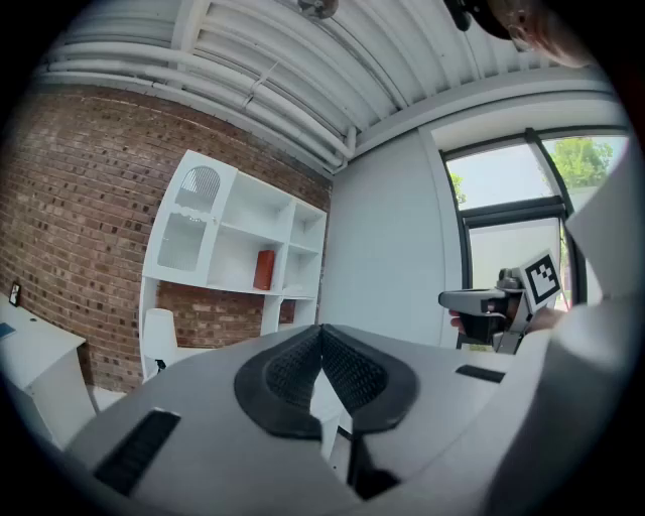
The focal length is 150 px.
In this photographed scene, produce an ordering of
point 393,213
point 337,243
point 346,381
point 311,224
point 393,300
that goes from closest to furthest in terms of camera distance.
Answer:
1. point 346,381
2. point 393,300
3. point 393,213
4. point 311,224
5. point 337,243

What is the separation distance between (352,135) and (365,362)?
5.686 feet

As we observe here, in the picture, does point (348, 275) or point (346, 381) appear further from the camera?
point (348, 275)

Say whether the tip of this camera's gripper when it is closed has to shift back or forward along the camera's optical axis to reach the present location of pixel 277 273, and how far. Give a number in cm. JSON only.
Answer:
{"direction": "forward", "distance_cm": 79.3}

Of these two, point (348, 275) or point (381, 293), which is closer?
point (381, 293)

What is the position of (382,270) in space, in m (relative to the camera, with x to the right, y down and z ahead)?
(0.441, 0.109, 1.060)

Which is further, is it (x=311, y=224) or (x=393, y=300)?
(x=311, y=224)

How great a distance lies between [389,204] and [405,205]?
135 mm

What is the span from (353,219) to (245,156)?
42.20 inches

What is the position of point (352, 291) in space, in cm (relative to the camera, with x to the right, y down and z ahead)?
(24.8, 29.5, 120.9)

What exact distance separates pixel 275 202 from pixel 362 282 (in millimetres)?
888

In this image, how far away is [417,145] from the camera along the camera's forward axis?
99.9 centimetres

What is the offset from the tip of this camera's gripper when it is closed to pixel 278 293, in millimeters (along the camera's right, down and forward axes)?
(-260, 170, 746)

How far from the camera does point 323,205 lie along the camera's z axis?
156.9 cm

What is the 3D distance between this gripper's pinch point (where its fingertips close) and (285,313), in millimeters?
1171

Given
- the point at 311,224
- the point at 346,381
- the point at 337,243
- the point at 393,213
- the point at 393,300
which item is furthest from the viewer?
the point at 337,243

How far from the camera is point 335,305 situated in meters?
1.30

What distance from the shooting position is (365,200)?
130.7 cm

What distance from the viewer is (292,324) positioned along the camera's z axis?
116.1 centimetres

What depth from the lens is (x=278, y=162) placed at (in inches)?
48.57

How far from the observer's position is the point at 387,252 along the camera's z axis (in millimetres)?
1059

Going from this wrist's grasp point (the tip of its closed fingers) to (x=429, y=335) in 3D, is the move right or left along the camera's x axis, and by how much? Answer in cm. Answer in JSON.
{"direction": "right", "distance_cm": 63.2}

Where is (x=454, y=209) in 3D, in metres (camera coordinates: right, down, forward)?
(0.822, -0.290, 0.750)

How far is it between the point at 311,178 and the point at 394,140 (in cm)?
91.5

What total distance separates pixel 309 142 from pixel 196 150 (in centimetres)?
90.2

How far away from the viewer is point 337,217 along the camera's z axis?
152.9 cm

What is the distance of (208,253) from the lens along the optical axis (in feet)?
2.02
